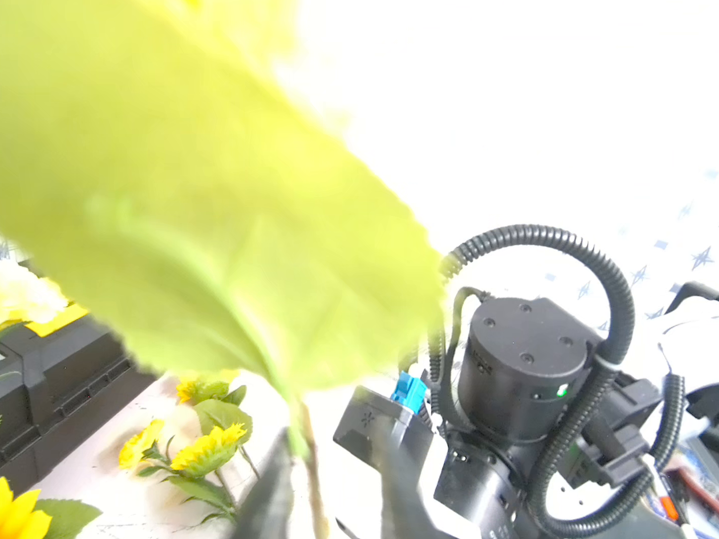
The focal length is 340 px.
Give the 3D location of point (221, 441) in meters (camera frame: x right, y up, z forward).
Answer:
(-0.184, -0.212, 0.450)

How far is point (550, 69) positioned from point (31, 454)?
841mm

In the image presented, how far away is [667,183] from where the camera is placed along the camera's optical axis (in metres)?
0.554

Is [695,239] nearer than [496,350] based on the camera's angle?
No

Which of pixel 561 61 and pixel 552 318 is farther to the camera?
pixel 561 61

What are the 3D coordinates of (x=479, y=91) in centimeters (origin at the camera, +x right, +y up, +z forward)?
(19.6, 27.7, 56.6)

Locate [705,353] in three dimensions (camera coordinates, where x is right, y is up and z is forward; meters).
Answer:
(0.304, -0.068, 0.328)

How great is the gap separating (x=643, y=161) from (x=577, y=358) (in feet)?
1.708

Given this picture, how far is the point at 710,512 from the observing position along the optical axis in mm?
706

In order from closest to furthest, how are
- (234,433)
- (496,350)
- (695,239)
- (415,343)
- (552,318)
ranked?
(415,343)
(496,350)
(552,318)
(234,433)
(695,239)

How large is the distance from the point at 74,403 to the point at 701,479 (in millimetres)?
1099

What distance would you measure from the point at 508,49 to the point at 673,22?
7.97 inches

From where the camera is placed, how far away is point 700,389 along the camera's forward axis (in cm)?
35.2

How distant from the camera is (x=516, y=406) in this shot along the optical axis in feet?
0.639

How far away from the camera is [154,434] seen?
46.1 cm

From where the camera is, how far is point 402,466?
80mm

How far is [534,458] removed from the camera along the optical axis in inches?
8.65

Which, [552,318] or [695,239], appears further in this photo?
[695,239]

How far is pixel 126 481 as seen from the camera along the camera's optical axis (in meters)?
0.442

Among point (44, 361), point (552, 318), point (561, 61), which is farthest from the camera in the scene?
point (561, 61)

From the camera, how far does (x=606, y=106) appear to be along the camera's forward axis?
53.3cm

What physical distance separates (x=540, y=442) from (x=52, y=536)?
27.0cm

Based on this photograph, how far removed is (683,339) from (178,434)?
2.033ft
